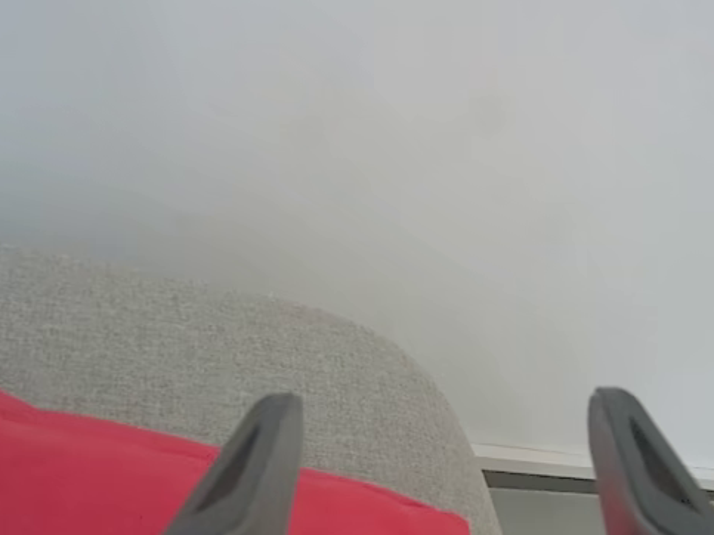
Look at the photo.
Euclidean distance point (595, 249) to point (114, 484) (metres)	0.372
Euclidean distance point (618, 207) to point (571, 166) (metres)	0.059
Euclidean distance point (547, 62) to point (435, 48) (metres)	0.063
